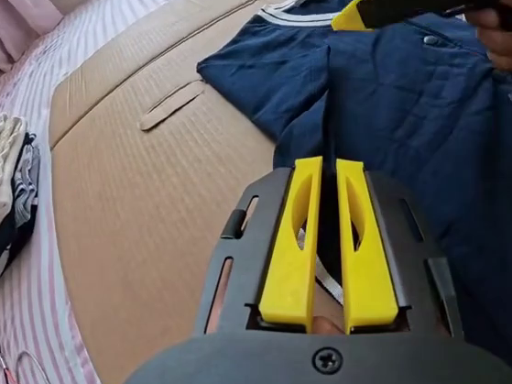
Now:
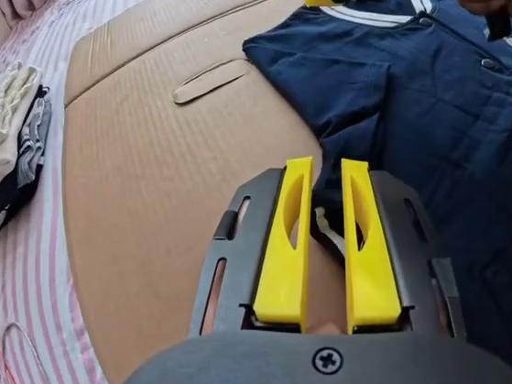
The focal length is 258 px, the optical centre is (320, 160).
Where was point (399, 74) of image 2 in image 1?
[341, 67]
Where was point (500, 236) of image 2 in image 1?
[455, 206]
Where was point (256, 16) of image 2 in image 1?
[210, 38]
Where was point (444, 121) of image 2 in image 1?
[387, 103]
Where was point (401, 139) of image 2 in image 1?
[343, 128]
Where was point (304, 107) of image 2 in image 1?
[255, 113]
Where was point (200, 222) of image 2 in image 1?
[168, 232]
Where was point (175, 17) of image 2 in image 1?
[138, 51]
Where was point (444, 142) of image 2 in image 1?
[387, 123]
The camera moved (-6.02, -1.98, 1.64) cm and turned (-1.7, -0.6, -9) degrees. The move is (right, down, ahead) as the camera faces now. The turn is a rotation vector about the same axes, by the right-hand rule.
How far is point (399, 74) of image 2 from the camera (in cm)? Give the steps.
Same point in image 1: (341, 67)
Lens distortion: too large to triangulate
Depth by eye ≈ 36.7 cm
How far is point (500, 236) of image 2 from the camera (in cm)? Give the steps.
Same point in image 1: (455, 206)
Lens distortion: too large to triangulate
Depth by eye ≈ 23.4 cm
